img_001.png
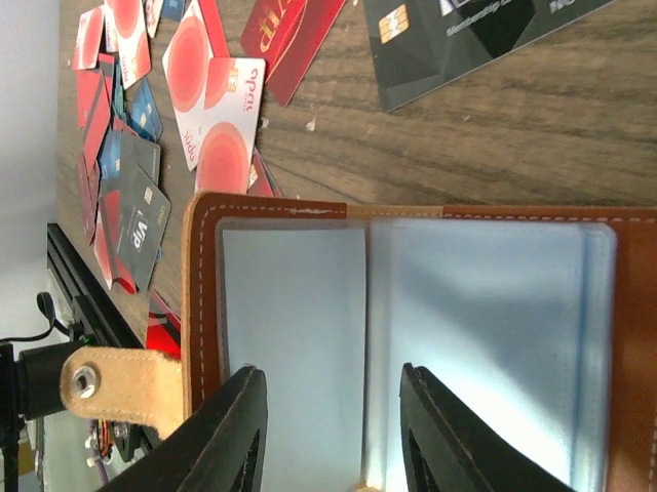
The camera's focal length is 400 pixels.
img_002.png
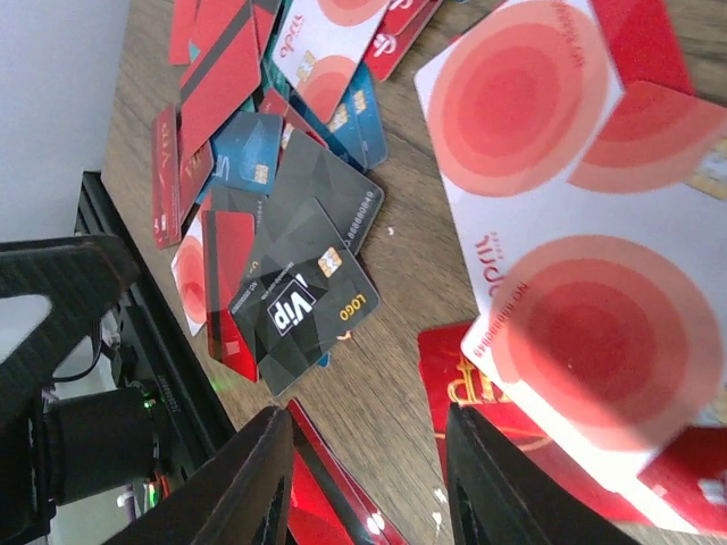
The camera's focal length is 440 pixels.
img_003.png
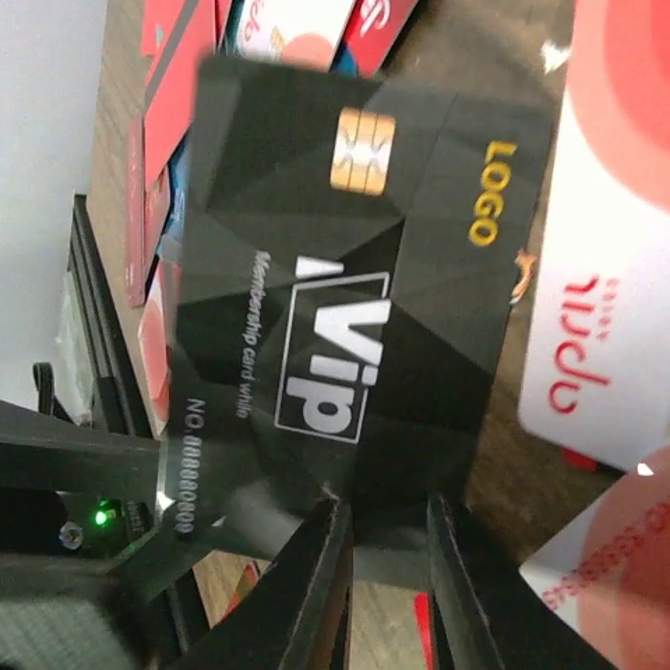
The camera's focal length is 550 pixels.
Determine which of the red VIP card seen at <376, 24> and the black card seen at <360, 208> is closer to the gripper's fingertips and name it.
the black card

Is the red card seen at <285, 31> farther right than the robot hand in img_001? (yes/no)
no

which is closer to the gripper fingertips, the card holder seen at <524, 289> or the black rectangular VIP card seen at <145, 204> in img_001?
the card holder

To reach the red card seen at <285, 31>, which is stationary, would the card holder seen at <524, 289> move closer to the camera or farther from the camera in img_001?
farther

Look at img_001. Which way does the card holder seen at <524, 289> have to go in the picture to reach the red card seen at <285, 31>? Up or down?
up

